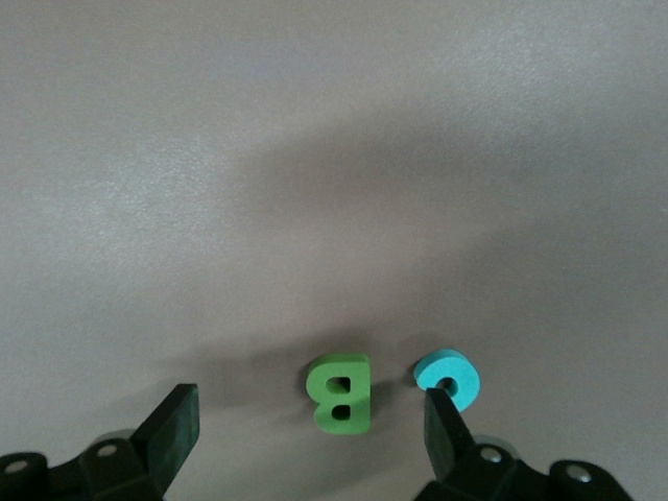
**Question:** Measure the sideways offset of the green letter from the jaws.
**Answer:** 11 millimetres to the right

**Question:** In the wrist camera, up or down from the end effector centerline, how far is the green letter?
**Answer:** 14 millimetres up

